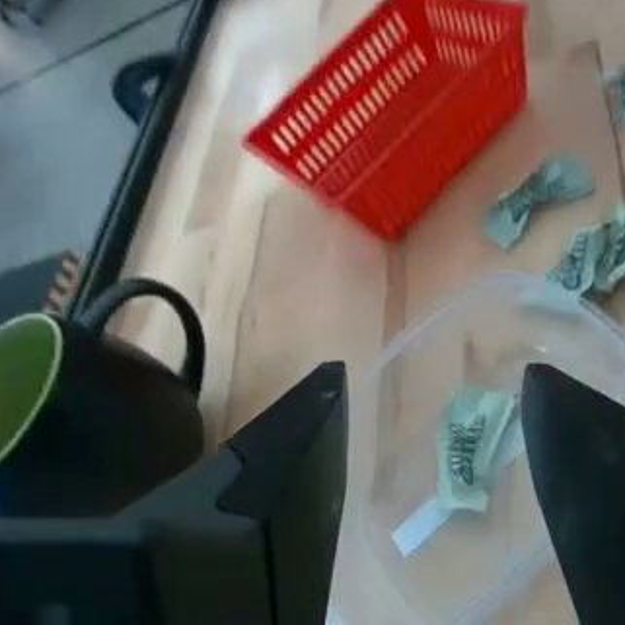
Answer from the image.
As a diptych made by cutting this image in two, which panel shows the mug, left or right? left
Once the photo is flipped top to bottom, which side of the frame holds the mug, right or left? left
